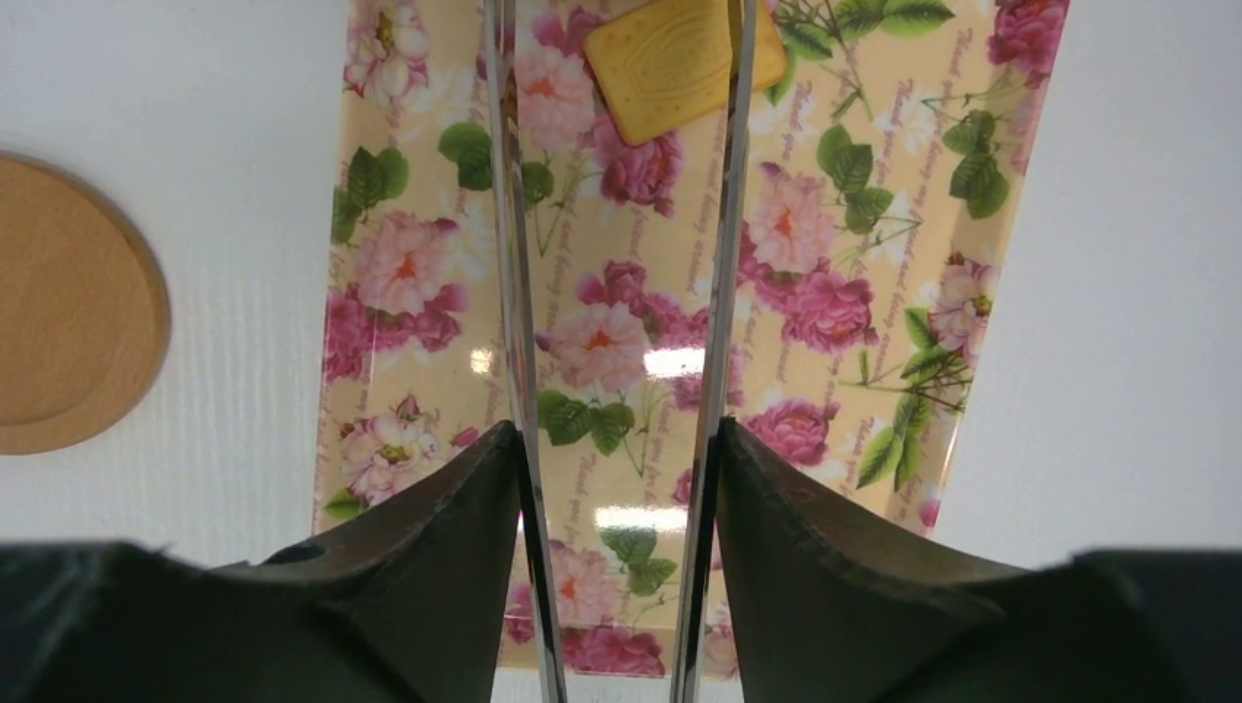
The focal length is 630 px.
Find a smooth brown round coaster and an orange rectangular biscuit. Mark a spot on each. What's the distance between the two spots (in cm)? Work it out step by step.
Smooth brown round coaster: at (84, 296), depth ≈ 18.9 cm
Orange rectangular biscuit: at (661, 50), depth ≈ 18.9 cm
Difference across the image ≈ 18.9 cm
Depth difference = 18.9 − 18.9 = 0.0 cm
Distance = √(difference across the image² + depth difference²) = √(18.9² + 0.0²) = 18.9 cm
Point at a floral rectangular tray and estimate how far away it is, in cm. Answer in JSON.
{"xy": [898, 113], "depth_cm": 21.0}
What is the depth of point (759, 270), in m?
0.215
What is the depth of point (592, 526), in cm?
22.8
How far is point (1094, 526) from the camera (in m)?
0.258
